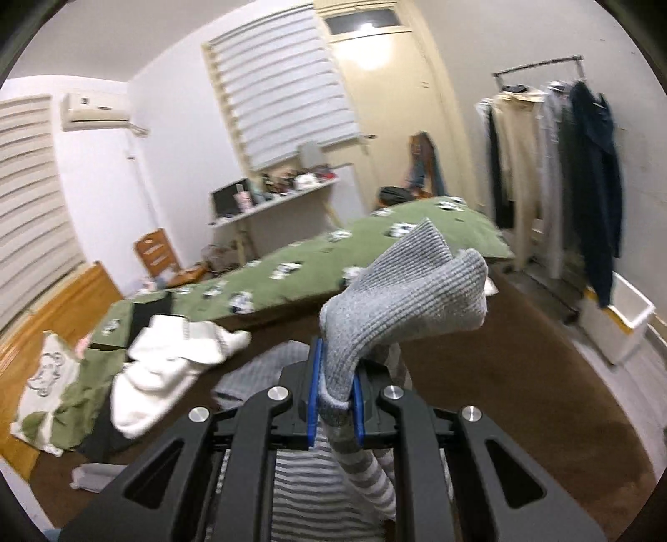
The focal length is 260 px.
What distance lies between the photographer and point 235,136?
73.42 inches

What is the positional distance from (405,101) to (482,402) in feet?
7.368

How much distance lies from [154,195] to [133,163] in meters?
0.433

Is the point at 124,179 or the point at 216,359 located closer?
the point at 216,359

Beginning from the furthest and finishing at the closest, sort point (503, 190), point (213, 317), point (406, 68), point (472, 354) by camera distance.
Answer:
point (406, 68) > point (503, 190) > point (213, 317) > point (472, 354)

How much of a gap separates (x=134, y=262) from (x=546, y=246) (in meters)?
2.658

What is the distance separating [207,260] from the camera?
2.027 metres

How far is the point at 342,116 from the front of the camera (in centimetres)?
179.4

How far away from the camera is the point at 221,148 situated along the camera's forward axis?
6.229ft

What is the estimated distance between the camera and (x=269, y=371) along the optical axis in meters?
0.585

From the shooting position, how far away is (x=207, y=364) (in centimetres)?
69.0

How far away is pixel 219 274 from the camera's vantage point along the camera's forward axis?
208.1cm

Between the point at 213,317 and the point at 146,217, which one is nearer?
the point at 213,317

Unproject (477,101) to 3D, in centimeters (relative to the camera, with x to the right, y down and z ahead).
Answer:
(115.4, -139.3, 142.2)

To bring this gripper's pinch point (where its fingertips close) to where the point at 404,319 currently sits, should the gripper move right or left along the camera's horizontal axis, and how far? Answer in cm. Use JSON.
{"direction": "right", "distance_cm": 2.4}

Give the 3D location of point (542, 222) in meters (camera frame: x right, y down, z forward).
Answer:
(0.838, -0.219, 0.744)

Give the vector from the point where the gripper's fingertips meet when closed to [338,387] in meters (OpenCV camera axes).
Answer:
(0.001, 0.004, -0.041)

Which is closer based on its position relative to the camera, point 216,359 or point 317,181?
point 216,359

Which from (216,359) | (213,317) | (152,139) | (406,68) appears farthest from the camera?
(152,139)

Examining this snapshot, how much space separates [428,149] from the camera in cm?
154.2

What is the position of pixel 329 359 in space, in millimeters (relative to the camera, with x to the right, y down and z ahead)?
(-1, 32, 96)

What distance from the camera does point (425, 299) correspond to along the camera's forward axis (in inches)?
3.36

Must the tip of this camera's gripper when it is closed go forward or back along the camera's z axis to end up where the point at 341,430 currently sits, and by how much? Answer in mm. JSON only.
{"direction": "back", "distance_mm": 36}

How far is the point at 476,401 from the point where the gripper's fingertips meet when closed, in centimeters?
37.9

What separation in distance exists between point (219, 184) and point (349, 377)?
2360 millimetres

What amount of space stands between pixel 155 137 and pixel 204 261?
137.2 cm

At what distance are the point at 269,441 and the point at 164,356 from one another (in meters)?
0.815
